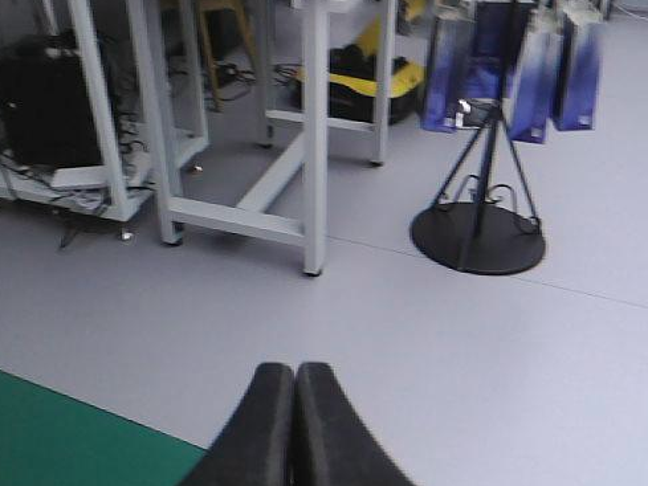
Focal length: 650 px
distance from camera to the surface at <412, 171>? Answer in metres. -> It's roughly 2.893 metres from the lens.
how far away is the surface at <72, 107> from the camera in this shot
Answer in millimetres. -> Looks like 2359 millimetres.
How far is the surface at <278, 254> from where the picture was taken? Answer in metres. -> It's about 2.362 metres away.
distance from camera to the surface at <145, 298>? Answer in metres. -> Roughly 2.152 metres.
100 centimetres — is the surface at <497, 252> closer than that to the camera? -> No
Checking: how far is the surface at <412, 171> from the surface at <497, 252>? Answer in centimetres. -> Straight line: 69.6 centimetres.
